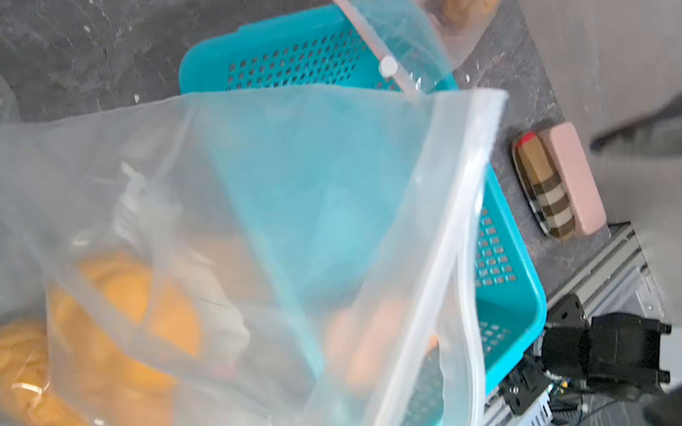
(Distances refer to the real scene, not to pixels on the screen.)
How far from the spot at pixel (26, 355) is the spot at pixel (95, 73)? Roughly is fine. Use a full sentence. Answer: distance from the spot at pixel (95, 73) to the spot at pixel (26, 355) is roughly 23 cm
What's the straight distance from the spot at pixel (46, 60) over to the spot at pixel (608, 106)? Roughly is fine. Use a full sentence. Answer: The distance of the spot at pixel (46, 60) from the spot at pixel (608, 106) is about 79 cm.
Give the depth of the spot at pixel (608, 106) relative to the camera. Roughly is fine. Use a full sentence. Answer: The depth at the spot at pixel (608, 106) is 70 cm.
How far do you reckon the spot at pixel (504, 277) is from the spot at pixel (457, 15)? Roughly is fine. Use a full sentence. Answer: The straight-line distance between the spot at pixel (504, 277) and the spot at pixel (457, 15) is 32 cm.
Which of the spot at pixel (26, 355) and the spot at pixel (504, 277) is at the front, depth-wise? Use a full sentence. Answer: Between the spot at pixel (26, 355) and the spot at pixel (504, 277), the one closer to the camera is the spot at pixel (26, 355).
Which is the far one, the spot at pixel (95, 73) or the spot at pixel (457, 15)? Use a full sentence. Answer: In terms of distance to the camera, between the spot at pixel (95, 73) and the spot at pixel (457, 15) the larger belongs to the spot at pixel (457, 15).
Say the depth of the spot at pixel (527, 229). Roughly is fine. Use a full sentence. Answer: The spot at pixel (527, 229) sits 59 cm from the camera.
Find out if the spot at pixel (46, 60) is farther than 80 cm from the camera Answer: no
